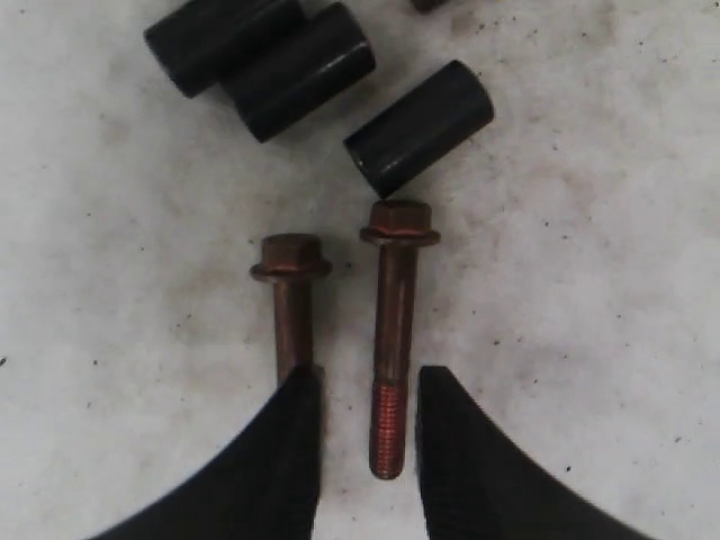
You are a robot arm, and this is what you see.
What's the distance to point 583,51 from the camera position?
14.3cm.
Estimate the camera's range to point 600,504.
16.2cm.
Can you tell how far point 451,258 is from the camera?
14.9cm.
